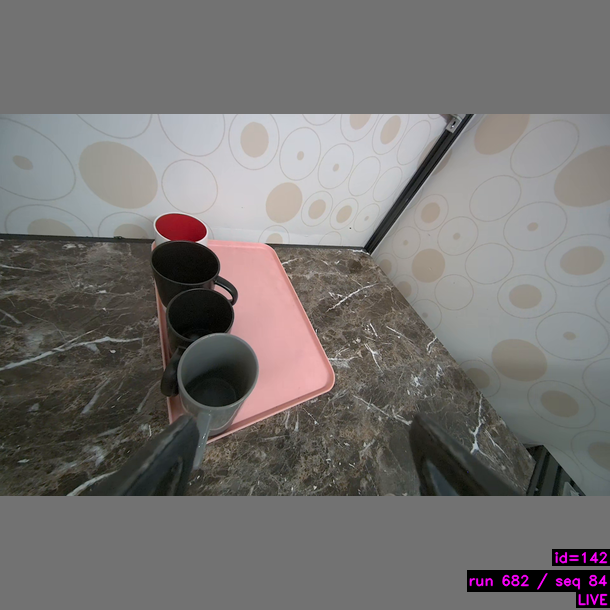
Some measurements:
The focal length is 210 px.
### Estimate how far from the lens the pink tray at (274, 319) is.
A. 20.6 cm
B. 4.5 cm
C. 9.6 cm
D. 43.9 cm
D

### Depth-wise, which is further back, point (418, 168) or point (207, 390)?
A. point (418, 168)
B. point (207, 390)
A

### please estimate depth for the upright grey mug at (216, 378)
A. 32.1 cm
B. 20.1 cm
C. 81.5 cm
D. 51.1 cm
A

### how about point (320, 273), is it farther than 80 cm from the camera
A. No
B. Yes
A

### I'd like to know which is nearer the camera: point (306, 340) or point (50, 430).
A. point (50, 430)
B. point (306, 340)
A

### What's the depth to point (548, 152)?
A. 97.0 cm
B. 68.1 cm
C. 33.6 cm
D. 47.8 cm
D

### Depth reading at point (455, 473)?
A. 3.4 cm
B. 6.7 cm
B

